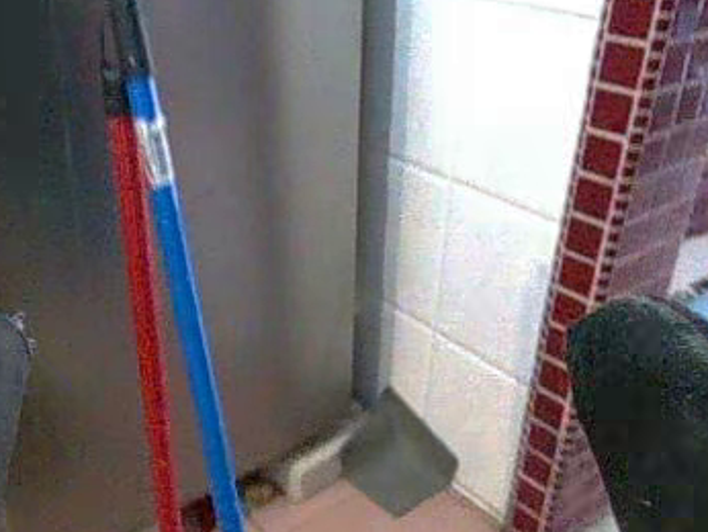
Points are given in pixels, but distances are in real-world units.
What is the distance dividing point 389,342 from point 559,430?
32.5cm

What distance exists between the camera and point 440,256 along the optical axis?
1.214 m

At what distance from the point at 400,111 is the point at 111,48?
661mm

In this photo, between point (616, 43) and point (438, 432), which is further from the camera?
point (438, 432)

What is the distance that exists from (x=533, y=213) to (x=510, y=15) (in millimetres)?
243

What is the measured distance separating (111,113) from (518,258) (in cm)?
65.3

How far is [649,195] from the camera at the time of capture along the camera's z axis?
1002mm

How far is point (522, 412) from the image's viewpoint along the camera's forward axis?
117.3 cm

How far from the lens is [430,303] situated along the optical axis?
125.7 cm

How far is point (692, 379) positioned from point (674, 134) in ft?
3.187

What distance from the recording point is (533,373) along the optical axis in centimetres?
113.3

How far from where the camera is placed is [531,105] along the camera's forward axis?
1.040 meters

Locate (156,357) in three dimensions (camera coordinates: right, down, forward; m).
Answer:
(-0.166, 0.076, 0.675)

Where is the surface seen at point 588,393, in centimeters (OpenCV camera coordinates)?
(2.7, 1.5, 10.1)

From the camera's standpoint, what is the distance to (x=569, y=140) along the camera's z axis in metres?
1.011

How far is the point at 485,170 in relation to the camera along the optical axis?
111.7 cm

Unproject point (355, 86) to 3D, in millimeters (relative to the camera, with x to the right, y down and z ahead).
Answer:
(-2, -235, 1099)

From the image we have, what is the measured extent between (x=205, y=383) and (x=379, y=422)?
75.1cm

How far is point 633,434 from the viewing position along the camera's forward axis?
91 millimetres
